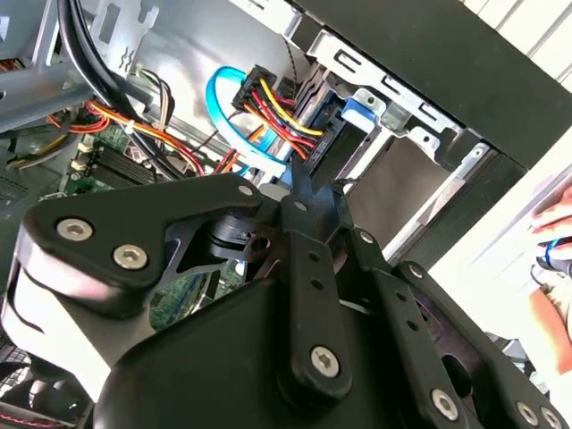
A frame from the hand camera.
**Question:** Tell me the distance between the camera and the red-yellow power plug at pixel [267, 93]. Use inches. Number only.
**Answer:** 7.0

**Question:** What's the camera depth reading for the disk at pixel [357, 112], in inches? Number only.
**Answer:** 6.7

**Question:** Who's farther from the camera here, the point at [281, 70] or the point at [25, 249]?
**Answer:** point at [281, 70]

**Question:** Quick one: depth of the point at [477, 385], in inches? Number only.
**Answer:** 3.4

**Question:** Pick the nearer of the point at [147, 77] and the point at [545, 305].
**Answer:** point at [147, 77]

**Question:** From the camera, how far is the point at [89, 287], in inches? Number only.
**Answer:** 2.5

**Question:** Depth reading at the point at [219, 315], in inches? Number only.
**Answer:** 2.8

